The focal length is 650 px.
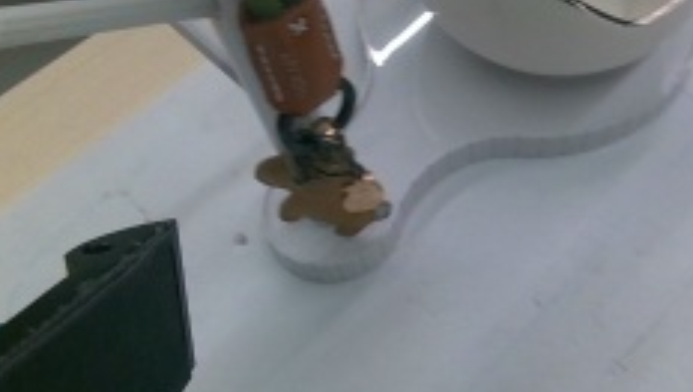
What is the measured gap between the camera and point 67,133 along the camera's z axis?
357 mm

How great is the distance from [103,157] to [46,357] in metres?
0.27

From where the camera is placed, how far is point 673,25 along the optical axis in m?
0.24

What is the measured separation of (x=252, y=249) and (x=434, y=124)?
0.10 metres

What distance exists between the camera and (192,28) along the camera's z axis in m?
0.21

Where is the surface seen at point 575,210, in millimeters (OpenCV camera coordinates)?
(98, 6, 267)

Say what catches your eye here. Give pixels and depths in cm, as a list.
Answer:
- lanyard [288,40]: 16.2 cm

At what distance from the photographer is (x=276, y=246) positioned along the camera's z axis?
0.27m

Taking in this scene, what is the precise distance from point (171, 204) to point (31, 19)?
17.3cm

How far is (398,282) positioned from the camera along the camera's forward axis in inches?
10.45

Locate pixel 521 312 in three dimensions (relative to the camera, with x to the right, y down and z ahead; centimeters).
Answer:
(7.0, 4.6, 25.0)

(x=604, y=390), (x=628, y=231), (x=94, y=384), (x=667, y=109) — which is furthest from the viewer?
(x=667, y=109)

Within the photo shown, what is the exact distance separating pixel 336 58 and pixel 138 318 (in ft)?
0.37

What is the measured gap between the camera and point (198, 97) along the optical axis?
1.078 feet

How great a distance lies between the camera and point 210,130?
0.32 meters

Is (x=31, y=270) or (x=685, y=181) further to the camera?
(x=31, y=270)

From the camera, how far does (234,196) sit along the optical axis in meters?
0.30

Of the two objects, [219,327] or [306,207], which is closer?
[306,207]
